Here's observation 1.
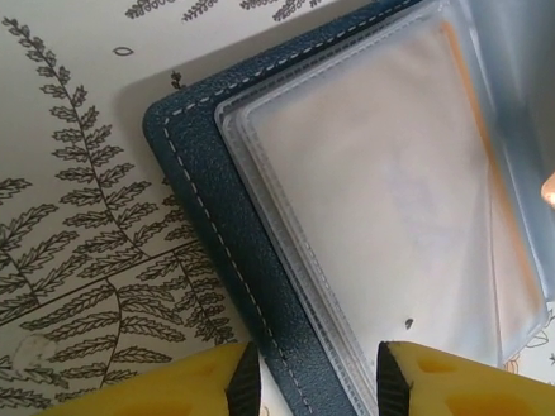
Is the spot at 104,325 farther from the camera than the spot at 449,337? Nope
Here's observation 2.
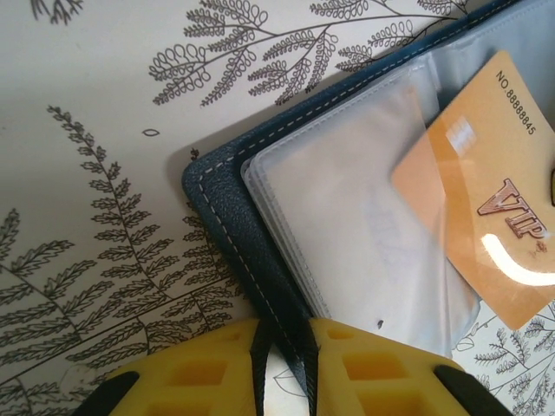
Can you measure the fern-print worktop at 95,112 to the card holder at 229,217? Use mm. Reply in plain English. I get 36mm.
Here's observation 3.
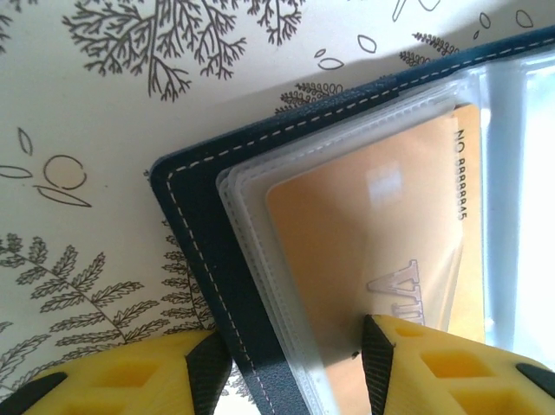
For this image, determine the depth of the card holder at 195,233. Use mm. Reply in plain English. It's 74mm away.
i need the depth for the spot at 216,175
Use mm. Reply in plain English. About 72mm.
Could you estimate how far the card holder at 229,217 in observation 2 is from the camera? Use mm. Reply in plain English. About 82mm.
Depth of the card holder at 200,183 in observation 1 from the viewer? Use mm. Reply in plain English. Its depth is about 94mm.
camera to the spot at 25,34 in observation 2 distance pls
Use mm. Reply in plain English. Close to 61mm.
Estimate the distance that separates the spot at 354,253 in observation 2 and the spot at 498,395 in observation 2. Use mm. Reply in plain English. Just about 134mm.
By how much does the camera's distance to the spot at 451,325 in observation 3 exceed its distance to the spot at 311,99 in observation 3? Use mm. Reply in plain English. Something like 28mm.
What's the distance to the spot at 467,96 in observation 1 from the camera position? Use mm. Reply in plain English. Somewhere near 114mm.
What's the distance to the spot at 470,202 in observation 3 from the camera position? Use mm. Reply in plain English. Estimated at 92mm.
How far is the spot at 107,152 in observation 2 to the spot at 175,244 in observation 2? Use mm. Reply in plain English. They're about 25mm apart.
